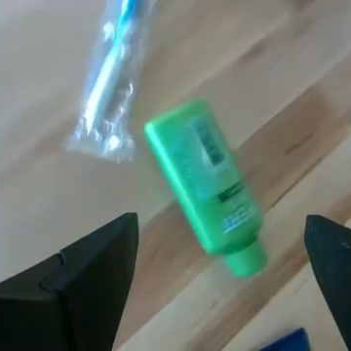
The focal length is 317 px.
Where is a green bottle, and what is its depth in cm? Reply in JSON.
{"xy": [205, 185], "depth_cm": 16.7}
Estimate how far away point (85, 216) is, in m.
0.175
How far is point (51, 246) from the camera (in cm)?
17.0
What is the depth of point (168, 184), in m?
0.188
